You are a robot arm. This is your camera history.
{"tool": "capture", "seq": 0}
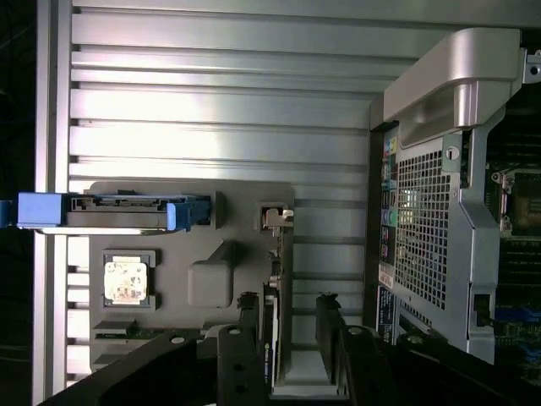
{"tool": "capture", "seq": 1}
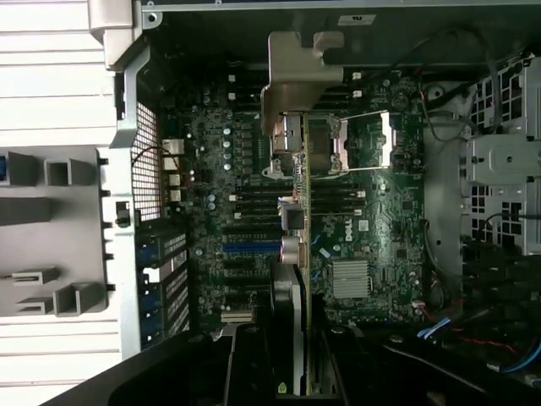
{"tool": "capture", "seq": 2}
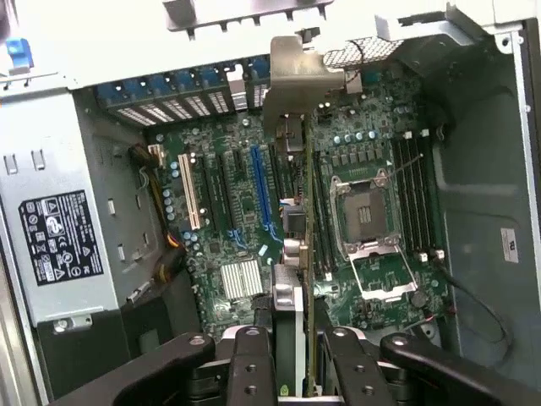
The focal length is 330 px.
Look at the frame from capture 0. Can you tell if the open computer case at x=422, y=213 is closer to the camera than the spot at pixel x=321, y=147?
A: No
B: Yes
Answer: B
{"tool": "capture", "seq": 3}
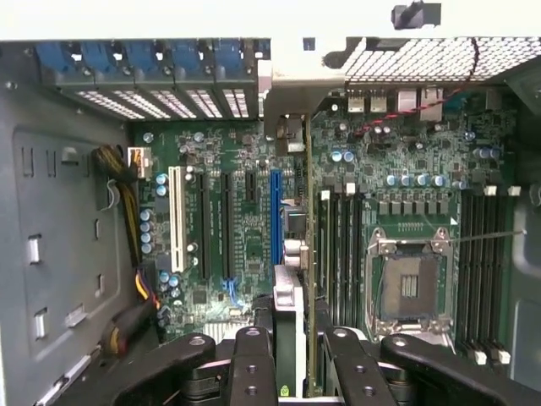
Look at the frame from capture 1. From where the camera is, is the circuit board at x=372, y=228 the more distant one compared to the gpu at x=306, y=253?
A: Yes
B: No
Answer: A
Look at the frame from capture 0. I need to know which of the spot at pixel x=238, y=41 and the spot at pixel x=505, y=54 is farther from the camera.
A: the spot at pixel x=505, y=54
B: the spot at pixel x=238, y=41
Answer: B
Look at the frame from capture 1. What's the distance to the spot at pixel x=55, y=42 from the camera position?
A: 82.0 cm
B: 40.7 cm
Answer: B
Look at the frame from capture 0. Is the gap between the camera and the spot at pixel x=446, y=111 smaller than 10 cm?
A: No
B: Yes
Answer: A
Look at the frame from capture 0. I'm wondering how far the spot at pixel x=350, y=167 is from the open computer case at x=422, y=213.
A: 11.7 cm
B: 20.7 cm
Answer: A
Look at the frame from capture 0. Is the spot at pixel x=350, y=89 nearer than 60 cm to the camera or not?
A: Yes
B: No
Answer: A
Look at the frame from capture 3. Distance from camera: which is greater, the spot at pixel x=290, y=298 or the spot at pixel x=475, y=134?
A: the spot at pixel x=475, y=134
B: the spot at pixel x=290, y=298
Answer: A
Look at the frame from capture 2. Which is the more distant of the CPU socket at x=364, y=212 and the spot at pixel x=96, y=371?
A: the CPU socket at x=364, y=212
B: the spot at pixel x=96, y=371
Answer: A
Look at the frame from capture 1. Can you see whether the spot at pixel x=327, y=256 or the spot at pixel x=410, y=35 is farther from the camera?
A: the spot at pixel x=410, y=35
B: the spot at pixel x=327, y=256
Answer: B
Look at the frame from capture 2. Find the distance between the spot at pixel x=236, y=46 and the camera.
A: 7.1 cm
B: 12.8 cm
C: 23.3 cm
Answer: C
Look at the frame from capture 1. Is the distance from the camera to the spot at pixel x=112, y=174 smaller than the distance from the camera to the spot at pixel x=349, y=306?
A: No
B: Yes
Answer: B
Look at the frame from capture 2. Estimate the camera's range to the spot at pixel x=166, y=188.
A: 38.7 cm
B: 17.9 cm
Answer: A
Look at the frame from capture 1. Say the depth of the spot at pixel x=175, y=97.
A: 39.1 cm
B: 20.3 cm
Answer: A
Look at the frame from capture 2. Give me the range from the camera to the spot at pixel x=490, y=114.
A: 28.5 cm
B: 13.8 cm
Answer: A
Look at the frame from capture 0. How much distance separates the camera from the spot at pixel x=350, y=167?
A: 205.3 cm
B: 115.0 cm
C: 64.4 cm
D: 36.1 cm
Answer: D
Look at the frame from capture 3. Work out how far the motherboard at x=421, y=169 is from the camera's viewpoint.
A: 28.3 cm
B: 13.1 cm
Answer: A
